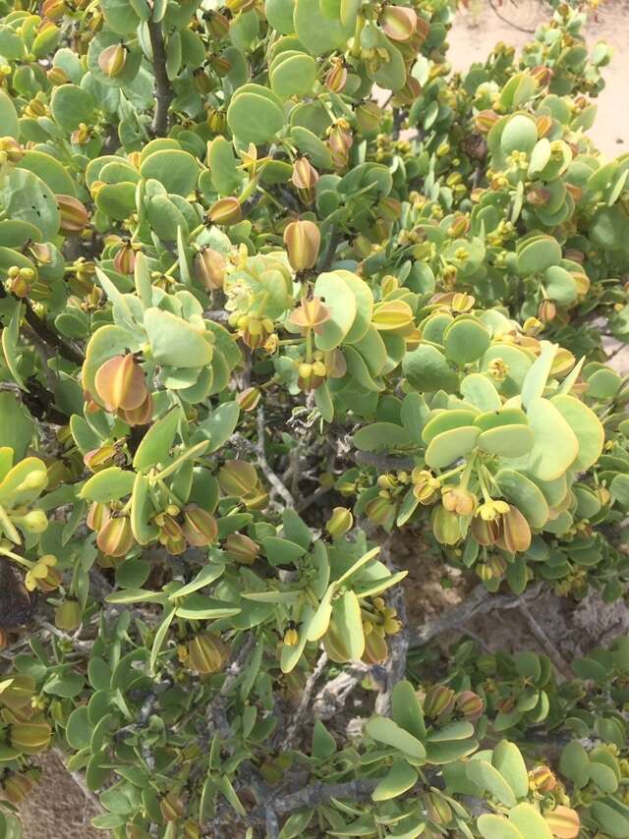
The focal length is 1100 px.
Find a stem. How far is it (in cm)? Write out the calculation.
Position in the image: (159, 80)
Edges: (153, 21), (163, 136)
Apparent span = √((163 - 153)² + (136 - 21)²) = 115 px
Actual span ≈ 4.8 cm
Distance = focal length × actual span / apparent span = 1100 × 4.8 / 115 = 45.9 cm
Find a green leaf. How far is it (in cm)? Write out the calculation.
Position in the image: (550, 440)
Edges: (545, 399), (554, 478)
Apparent span = √((554 - 545)² + (478 - 399)²) = 80 px
Actual span ≈ 2.4 cm
Distance = focal length × actual span / apparent span = 1100 × 2.4 / 80 = 33.0 cm
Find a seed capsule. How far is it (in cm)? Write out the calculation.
Position in the image: (121, 383)
Edges: (113, 357), (129, 410)
Apparent span = √((129 - 113)² + (410 - 357)²) = 55 px
Actual span ≈ 1.6 cm
Distance = focal length × actual span / apparent span = 1100 × 1.6 / 55 = 32.0 cm
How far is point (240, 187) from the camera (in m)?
0.41
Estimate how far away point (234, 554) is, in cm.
37.8
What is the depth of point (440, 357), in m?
0.39
